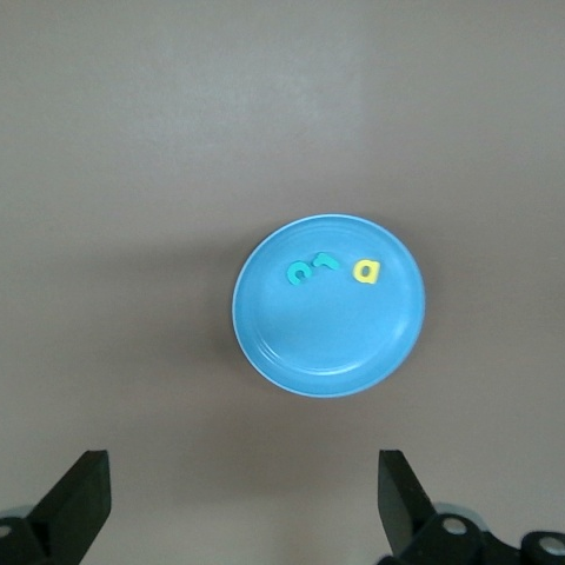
the blue plate near column 330, row 305 lateral offset from the gripper axis:
right 6.9cm
Own-frame vertical gripper shift toward the blue plate near column 330, row 305:
up
jaw tips to the blue plate near column 330, row 305 forward along the gripper's pointing direction:
32.3cm
